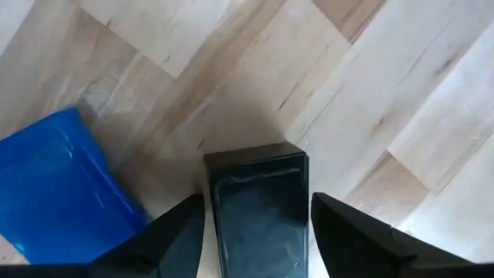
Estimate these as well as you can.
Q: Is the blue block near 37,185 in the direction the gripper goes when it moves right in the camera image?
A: No.
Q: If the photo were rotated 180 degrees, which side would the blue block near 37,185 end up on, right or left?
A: Right.
